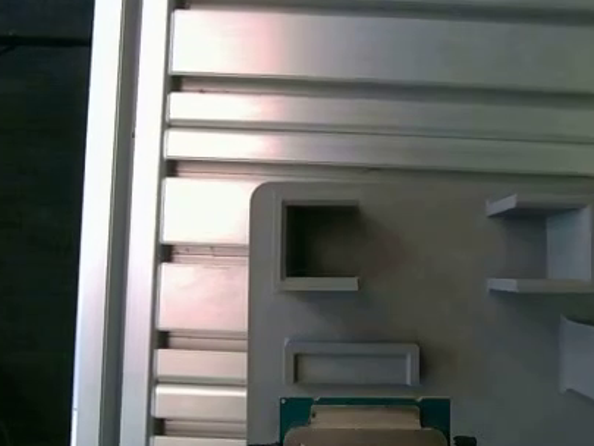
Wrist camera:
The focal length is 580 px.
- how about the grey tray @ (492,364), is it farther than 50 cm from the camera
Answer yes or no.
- no
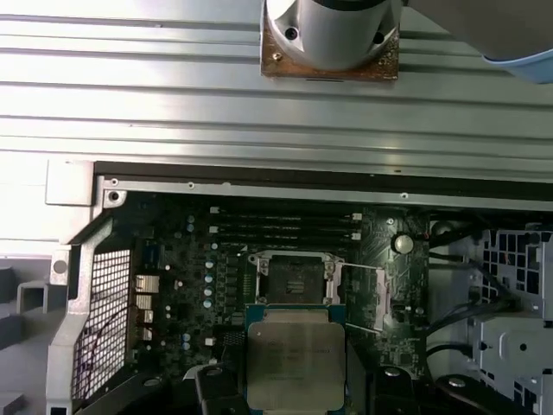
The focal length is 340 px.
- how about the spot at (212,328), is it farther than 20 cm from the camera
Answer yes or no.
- yes
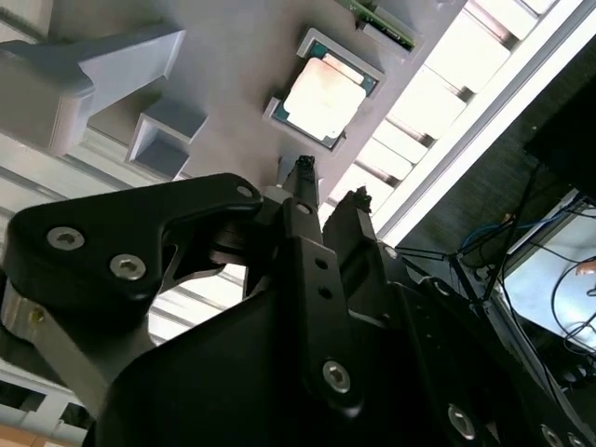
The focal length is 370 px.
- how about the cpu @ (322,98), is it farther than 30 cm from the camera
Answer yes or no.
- no
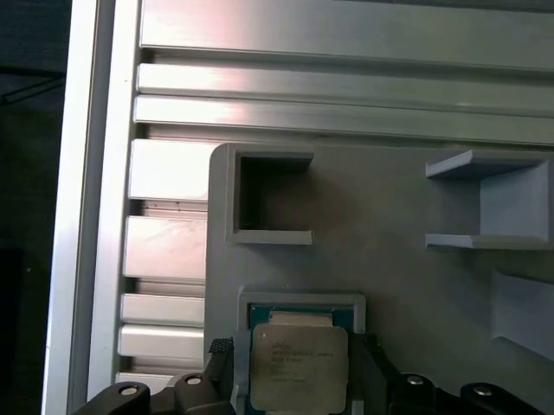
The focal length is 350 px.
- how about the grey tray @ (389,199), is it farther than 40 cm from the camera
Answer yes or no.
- no
